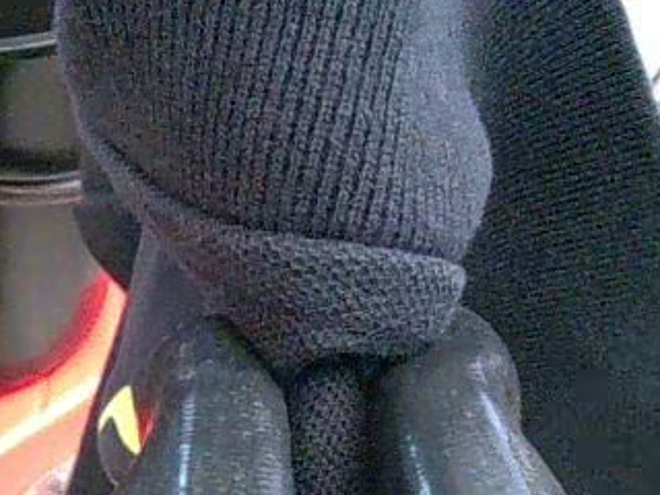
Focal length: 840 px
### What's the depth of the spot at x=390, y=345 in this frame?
about 0.078 m

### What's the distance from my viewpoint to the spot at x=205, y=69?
about 0.078 m

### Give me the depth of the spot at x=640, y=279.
about 0.117 m

